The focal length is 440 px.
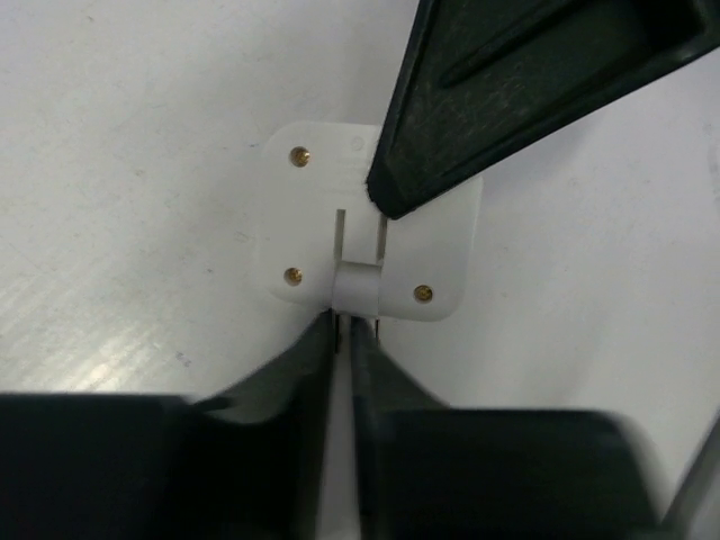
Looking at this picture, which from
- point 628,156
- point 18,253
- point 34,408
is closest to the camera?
point 34,408

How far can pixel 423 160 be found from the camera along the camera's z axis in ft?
0.39

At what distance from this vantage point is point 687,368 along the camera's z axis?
0.19 meters

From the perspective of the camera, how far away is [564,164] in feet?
0.63

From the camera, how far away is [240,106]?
0.16 m

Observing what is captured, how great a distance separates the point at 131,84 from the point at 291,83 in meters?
0.06

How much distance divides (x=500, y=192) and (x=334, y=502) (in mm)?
133

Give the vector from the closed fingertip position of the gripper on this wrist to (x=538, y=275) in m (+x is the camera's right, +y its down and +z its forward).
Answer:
(0.080, -0.017, 0.031)

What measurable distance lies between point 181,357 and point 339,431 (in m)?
0.06

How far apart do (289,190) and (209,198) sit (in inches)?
1.24

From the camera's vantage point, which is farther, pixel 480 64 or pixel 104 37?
pixel 104 37

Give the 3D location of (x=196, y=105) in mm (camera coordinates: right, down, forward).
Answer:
(-57, -59, 155)

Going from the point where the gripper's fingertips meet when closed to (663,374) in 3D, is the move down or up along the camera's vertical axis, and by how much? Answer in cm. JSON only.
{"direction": "down", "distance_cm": 2.6}

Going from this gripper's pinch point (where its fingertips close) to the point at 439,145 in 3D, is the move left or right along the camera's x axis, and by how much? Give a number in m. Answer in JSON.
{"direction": "right", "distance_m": 0.027}

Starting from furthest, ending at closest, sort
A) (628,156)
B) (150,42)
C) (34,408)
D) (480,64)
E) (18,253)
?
(628,156) > (150,42) > (18,253) > (480,64) > (34,408)

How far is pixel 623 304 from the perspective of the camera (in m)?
0.19

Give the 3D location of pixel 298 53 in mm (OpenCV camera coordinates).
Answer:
(-23, -84, 168)

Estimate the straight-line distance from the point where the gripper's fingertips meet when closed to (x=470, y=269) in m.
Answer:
0.06

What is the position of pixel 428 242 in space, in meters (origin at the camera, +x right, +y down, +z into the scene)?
(0.022, -0.010, 0.140)

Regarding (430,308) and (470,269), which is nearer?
(430,308)

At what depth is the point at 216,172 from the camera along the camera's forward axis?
15.3 cm

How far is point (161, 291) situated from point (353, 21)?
0.13 m

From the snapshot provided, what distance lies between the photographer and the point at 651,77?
0.304 feet

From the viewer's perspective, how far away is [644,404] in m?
0.18

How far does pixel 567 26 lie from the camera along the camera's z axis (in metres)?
0.10

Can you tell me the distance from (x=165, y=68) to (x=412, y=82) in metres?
0.09
